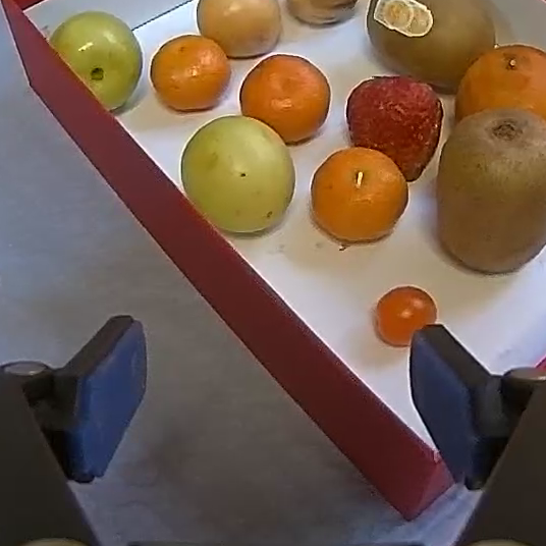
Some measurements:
Exceeds 2 centimetres in width: the tiny orange fruit at [359, 188]? Yes or no?
=> Yes
Taking depth into account, what's the distance between the strawberry at [392, 115] and the tiny orange fruit at [359, 188]?
=> 4.2 centimetres
What is the depth value of the tiny orange fruit at [359, 188]?
=> 31.1 centimetres
